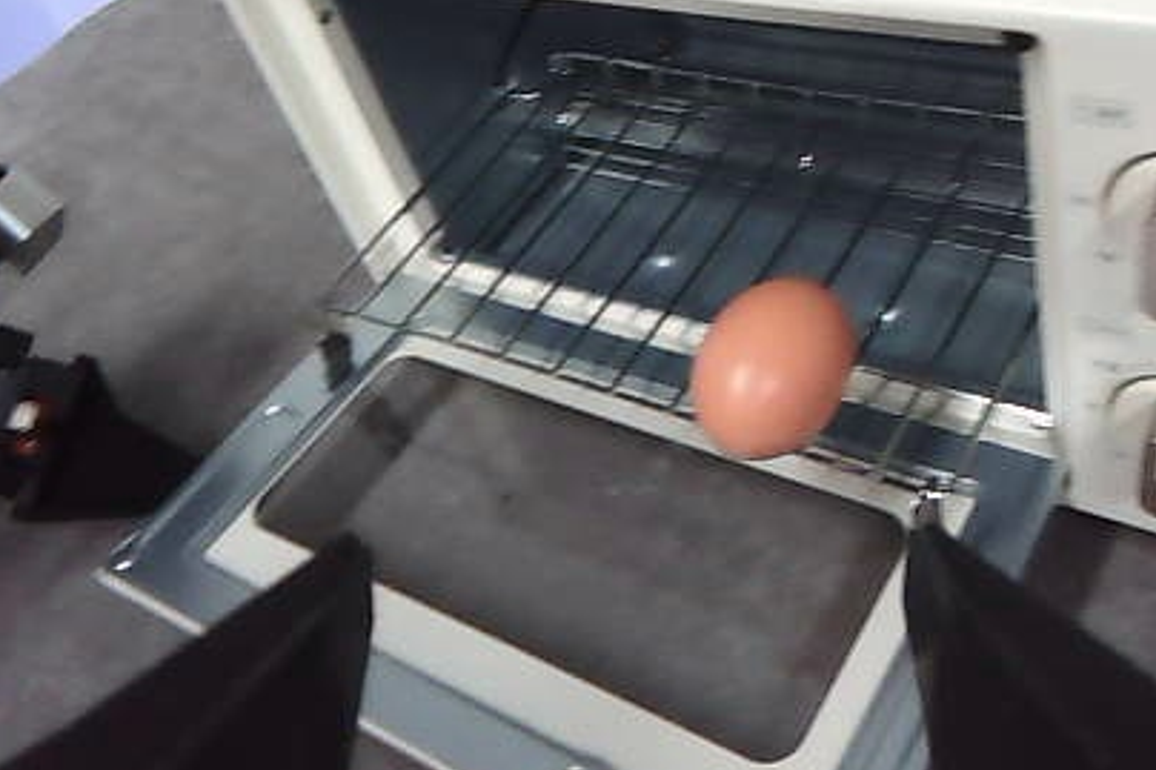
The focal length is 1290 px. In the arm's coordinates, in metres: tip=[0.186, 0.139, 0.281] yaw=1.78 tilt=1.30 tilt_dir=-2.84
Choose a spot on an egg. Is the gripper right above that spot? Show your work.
Egg: pixel (776, 362)
Spot straight below the gripper: below the image
Error right in the image ≈ -0.007 m
Error up in the image ≈ 0.208 m
Image right, in the arm's axes = (cos(yaw), sin(yaw)) = (cos(1.78), sin(1.78)) = (-0.208, 0.978)
Image up, in the arm's axes = (-sin(yaw), cos(yaw)) = (-0.978, -0.208)
Move = error right × image right + error up × image up = -0.007 × (-0.208, 0.978) + 0.208 × (-0.978, -0.208) = (-0.202, -0.050) m
Target = tip + move = (0.186, 0.139) + (-0.202, -0.050) = (-0.016, 0.089) m
Length of the move = √((-0.202)² + (-0.050)²) = 0.208 m
Lined up (within 0.02 m)? 0.208 ≥ 0.02, so no
